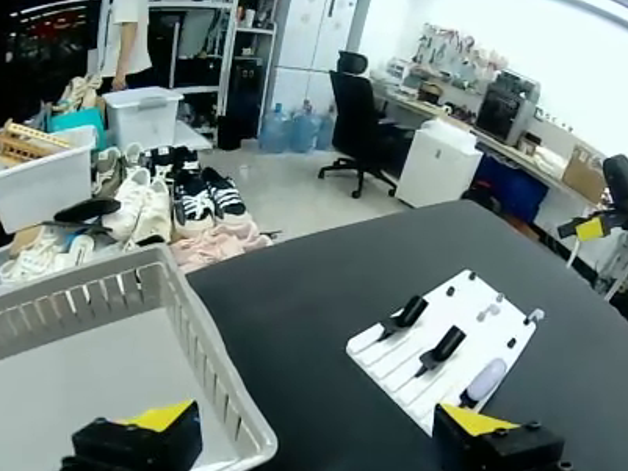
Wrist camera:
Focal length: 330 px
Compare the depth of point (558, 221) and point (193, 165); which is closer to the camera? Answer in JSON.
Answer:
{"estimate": "point (193, 165)"}
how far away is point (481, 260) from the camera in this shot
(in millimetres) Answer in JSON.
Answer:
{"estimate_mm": 576}
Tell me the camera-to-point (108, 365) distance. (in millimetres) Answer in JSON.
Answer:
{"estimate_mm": 269}
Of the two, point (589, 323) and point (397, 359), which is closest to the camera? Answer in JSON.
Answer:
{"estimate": "point (397, 359)"}
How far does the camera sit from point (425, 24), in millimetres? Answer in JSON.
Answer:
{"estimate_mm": 3167}
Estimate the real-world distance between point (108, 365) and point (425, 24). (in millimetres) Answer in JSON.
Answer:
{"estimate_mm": 4209}
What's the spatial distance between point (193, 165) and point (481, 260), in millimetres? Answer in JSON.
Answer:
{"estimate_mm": 971}
